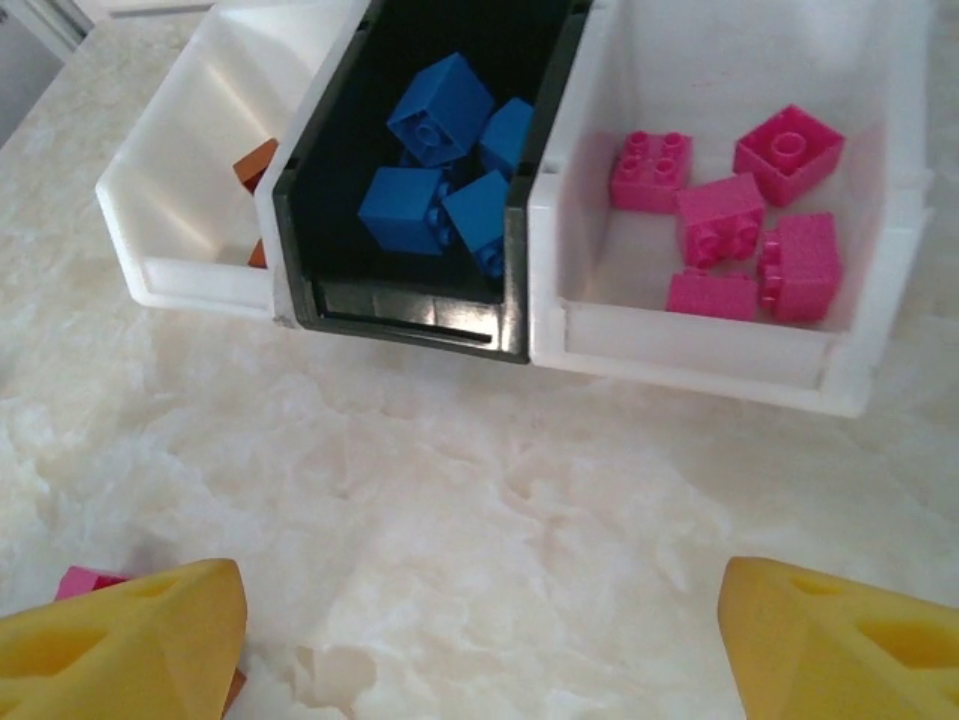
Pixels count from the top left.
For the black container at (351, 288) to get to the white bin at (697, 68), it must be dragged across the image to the right.
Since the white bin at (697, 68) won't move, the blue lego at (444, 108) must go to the right in the image to meet it.
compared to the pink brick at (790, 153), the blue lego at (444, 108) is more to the left in this shot.
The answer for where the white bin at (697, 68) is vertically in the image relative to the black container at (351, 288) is up.
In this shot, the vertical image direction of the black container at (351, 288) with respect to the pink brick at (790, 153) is down.
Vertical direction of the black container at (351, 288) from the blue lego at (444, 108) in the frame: down
